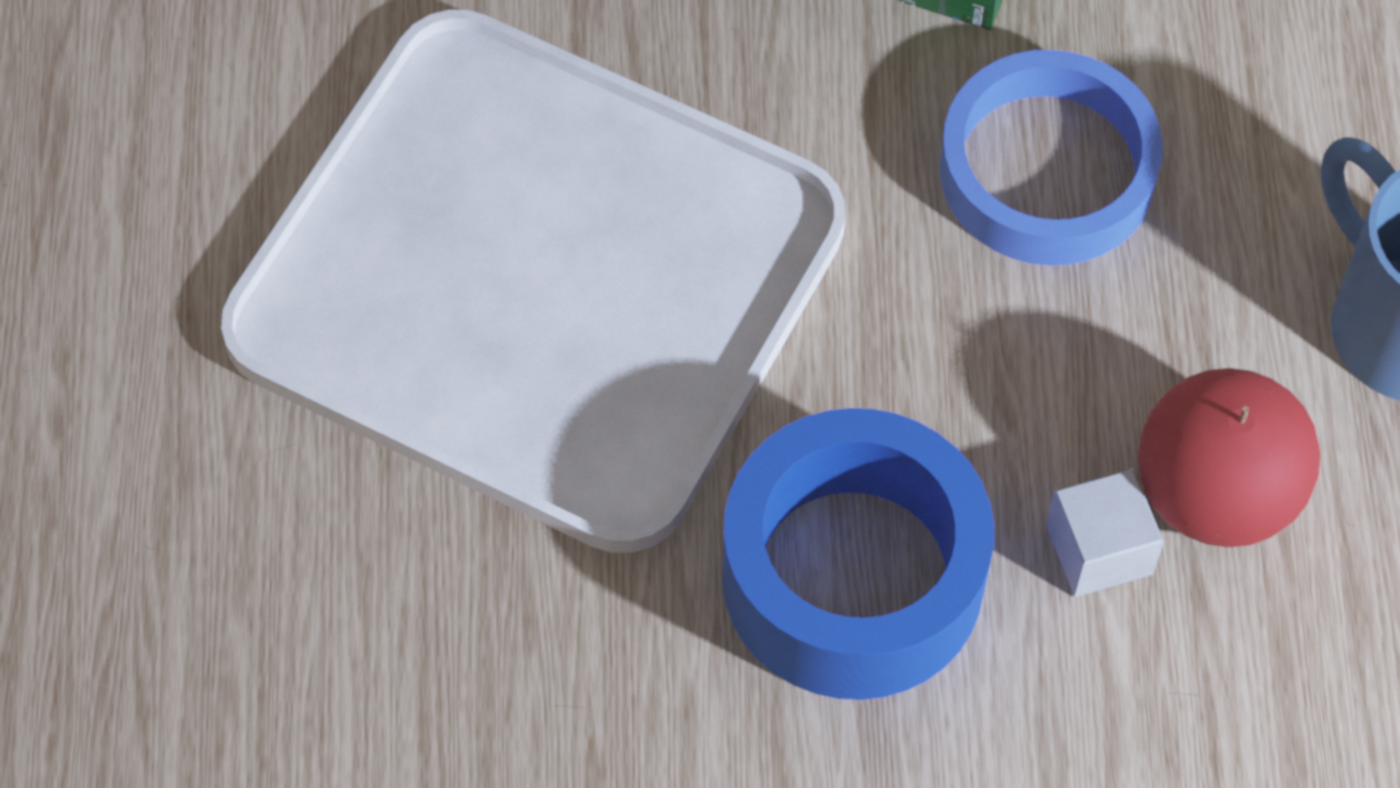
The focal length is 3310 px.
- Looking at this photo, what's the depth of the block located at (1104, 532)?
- roughly 1.32m
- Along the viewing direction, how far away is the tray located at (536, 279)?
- roughly 1.40m
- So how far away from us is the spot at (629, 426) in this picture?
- roughly 1.37m
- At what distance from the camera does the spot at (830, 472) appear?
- roughly 1.34m
